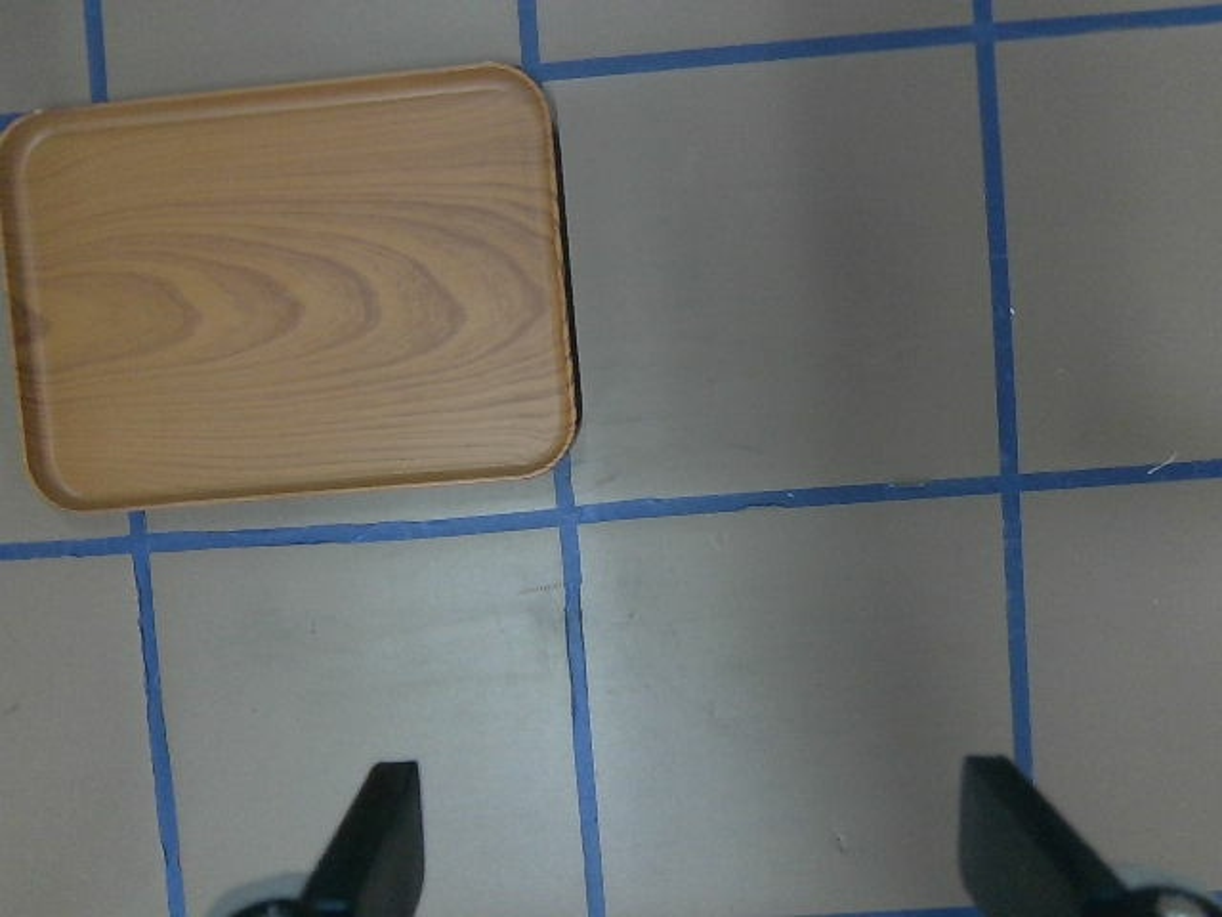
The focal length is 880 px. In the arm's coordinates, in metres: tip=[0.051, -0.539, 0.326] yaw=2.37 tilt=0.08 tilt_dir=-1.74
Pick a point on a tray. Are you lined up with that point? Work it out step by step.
Tray: at (281, 287)
Going straight down, the gripper lands at: (667, 541)
Error right in the image ≈ -0.212 m
Error up in the image ≈ 0.144 m
Image right, in the arm's axes = (cos(yaw), sin(yaw)) = (cos(2.37), sin(2.37)) = (-0.717, 0.697)
Image up, in the arm's axes = (-sin(yaw), cos(yaw)) = (-0.697, -0.717)
Move = error right × image right + error up × image up = -0.212 × (-0.717, 0.697) + 0.144 × (-0.697, -0.717) = (0.052, -0.251) m
Target = tip + move = (0.051, -0.539) + (0.052, -0.251) = (0.103, -0.790) m
Distance to move = √(0.052² + (-0.251)²) = 0.256 m
Lined up (within 0.02 m)? 0.256 ≥ 0.02, so no
